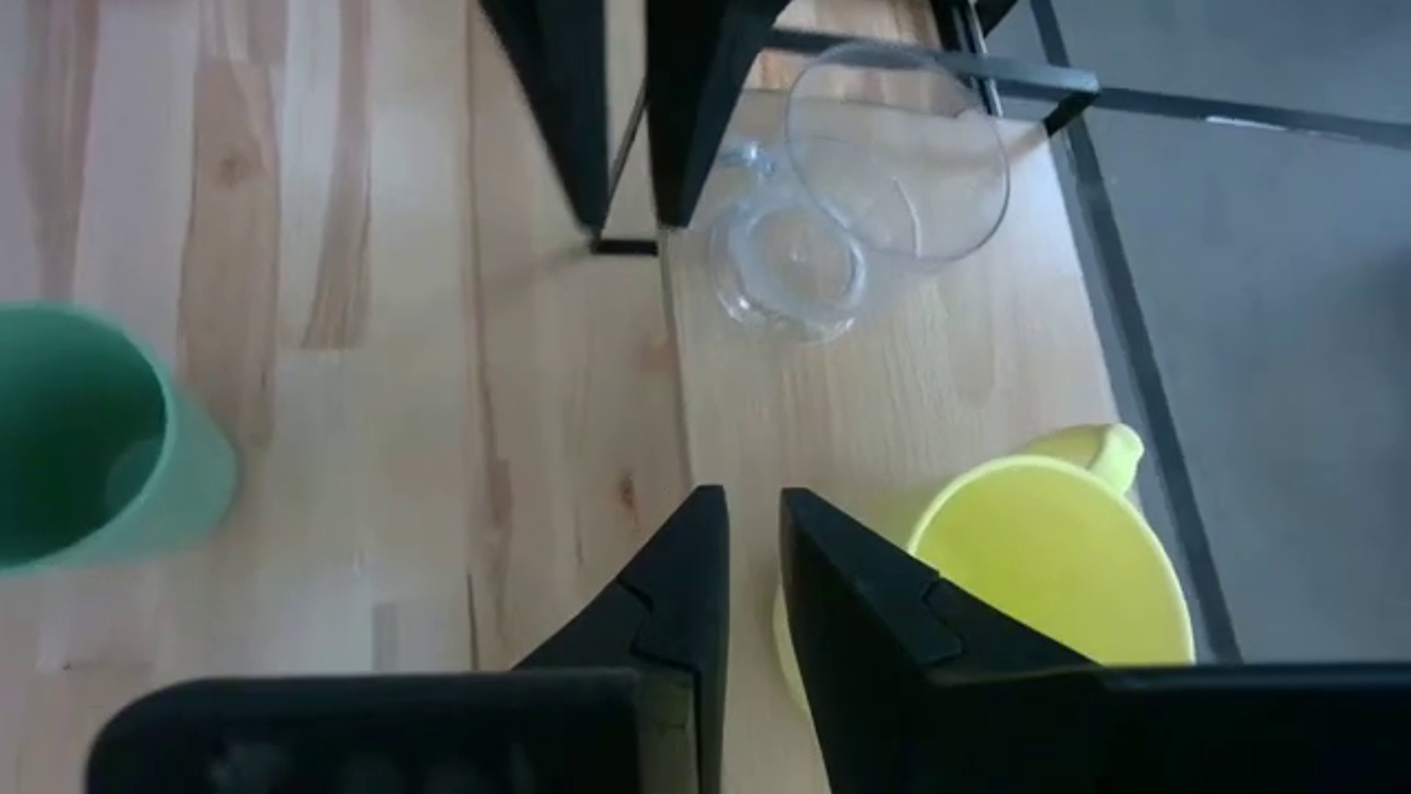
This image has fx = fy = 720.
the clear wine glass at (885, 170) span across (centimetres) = 9.3
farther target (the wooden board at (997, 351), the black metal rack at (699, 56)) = wooden board
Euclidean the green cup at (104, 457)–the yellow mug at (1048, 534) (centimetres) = 38.2
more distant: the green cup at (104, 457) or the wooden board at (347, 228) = wooden board
